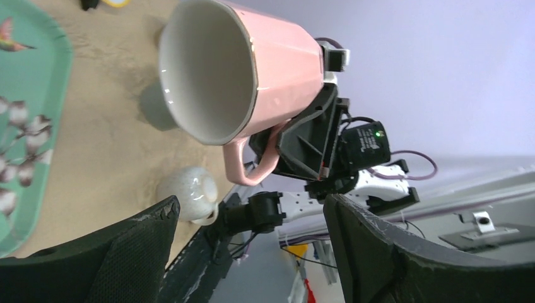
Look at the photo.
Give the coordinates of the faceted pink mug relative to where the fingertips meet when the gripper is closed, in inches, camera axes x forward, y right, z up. (1.9, -1.4, 3.0)
